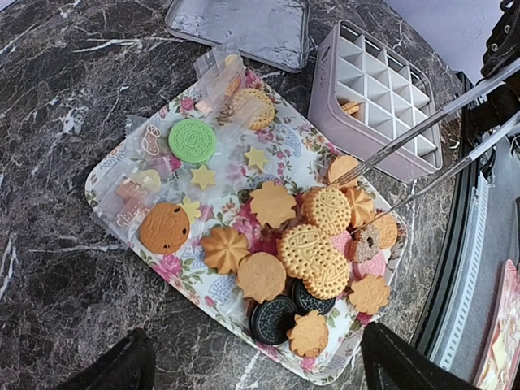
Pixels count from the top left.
To bring the sprinkled cookie near (165,227) toward the round tan cookie near (261,276), should the gripper drag it leftward in the image?
No

Should the camera pan left to bring the gridded compartment box near (358,69) to the centre of the shot?
No

If the gridded compartment box near (358,69) were slid straight up to the top edge of the photo, would it still be in the left half?
No

If you read the photo like a line of Hebrew text, does the sprinkled cookie near (165,227) come after or before the middle?
After

